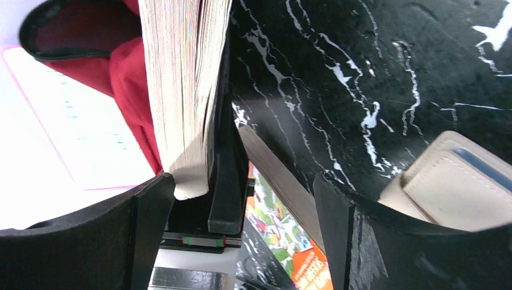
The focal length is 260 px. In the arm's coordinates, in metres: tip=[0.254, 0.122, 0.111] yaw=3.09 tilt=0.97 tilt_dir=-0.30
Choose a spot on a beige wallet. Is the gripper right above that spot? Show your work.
Beige wallet: pixel (450, 191)
Going straight down, the gripper lands at: (353, 122)
Offset right in the image ≈ 0.075 m
Offset up in the image ≈ 0.003 m
Image right, in the arm's axes = (cos(yaw), sin(yaw)) = (cos(3.09), sin(3.09)) = (-0.999, 0.052)
Image up, in the arm's axes = (-sin(yaw), cos(yaw)) = (-0.052, -0.999)
Move = offset right × image right + offset up × image up = 0.075 × (-0.999, 0.052) + 0.003 × (-0.052, -0.999) = (-0.075, 0.001) m
Target = tip + move = (0.254, 0.122) + (-0.075, 0.001) = (0.179, 0.123) m
Distance to move = √((-0.075)² + 0.001²) = 0.075 m
Lined up (within 0.02 m)? 0.075 ≥ 0.02, so no
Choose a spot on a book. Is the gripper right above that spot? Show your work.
Book: pixel (183, 23)
Going straight down, the gripper lands at: (353, 122)
Offset right in the image ≈ -0.021 m
Offset up in the image ≈ 0.080 m
Image right, in the arm's axes = (cos(yaw), sin(yaw)) = (cos(3.09), sin(3.09)) = (-0.999, 0.052)
Image up, in the arm's axes = (-sin(yaw), cos(yaw)) = (-0.052, -0.999)
Move = offset right × image right + offset up × image up = -0.021 × (-0.999, 0.052) + 0.080 × (-0.052, -0.999) = (0.017, -0.081) m
Target = tip + move = (0.254, 0.122) + (0.017, -0.081) = (0.271, 0.041) m
Distance to move = √(0.017² + (-0.081)²) = 0.083 m
Lined up (within 0.02 m)? 0.083 ≥ 0.02, so no
